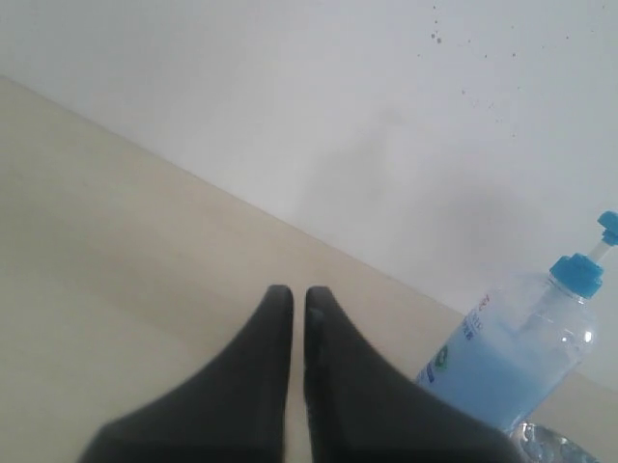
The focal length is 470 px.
1. depth from camera for the point at [375, 200]
62 centimeters
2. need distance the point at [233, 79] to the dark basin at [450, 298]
I can't answer that: there isn't a dark basin in the photo.
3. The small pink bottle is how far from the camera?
I can't spot any small pink bottle.
